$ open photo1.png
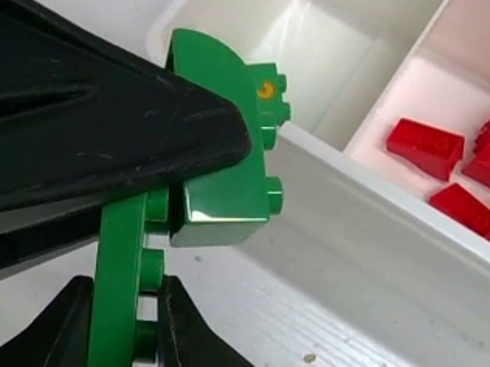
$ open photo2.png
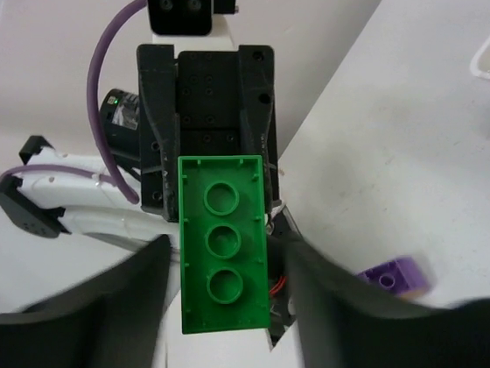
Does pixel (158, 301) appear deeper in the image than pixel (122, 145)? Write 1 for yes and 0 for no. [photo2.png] 0
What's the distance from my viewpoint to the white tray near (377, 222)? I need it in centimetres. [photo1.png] Approximately 24.3 cm
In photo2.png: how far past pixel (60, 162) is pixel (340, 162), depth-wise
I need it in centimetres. Approximately 10.7 cm
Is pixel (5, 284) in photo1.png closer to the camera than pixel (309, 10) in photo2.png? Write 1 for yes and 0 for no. 1
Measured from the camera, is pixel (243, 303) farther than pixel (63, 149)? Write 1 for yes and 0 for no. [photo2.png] 0
